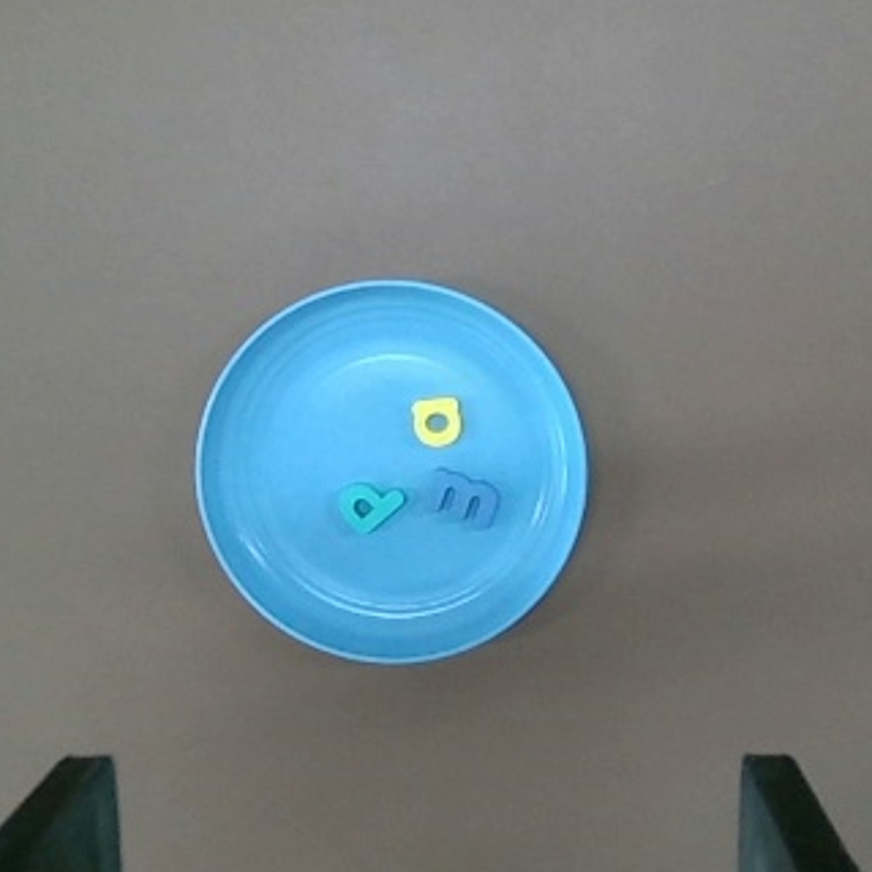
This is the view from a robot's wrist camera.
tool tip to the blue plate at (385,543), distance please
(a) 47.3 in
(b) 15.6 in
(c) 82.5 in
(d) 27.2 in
(b)
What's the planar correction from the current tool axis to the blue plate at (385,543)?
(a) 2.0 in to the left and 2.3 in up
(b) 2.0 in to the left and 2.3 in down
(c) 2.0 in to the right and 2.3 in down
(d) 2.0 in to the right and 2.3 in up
(b)
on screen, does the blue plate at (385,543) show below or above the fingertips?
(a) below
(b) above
(b)
